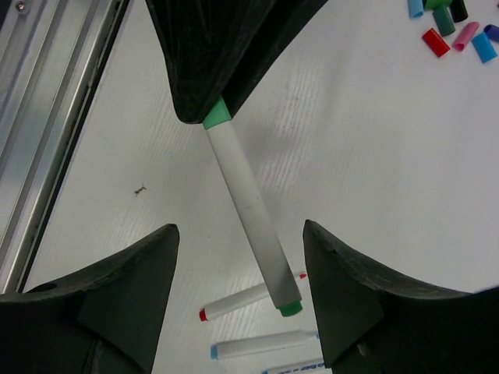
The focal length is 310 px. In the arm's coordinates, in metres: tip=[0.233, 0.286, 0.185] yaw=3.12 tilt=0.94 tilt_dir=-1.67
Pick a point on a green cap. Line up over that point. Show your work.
Green cap: pixel (293, 308)
Where the gripper would land: (240, 229)
Gap right in the picture ≈ 0.022 m
Gap up in the picture ≈ -0.035 m
Picture right, in the arm's axes = (cos(yaw), sin(yaw)) = (cos(3.12), sin(3.12)) = (-1.000, 0.022)
Picture up, in the arm's axes = (-sin(yaw), cos(yaw)) = (-0.022, -1.000)
Move = gap right * picture right + gap up * picture up = 0.022 * (-1.000, 0.022) + (-0.035) * (-0.022, -1.000) = (-0.021, 0.035) m
Goal = tip + move = (0.233, 0.286) + (-0.021, 0.035) = (0.212, 0.321) m
Length of the move = sqrt((-0.021)^2 + 0.035^2) = 0.041 m
Already lined up (within 0.02 m)? 0.041 >= 0.02, so no
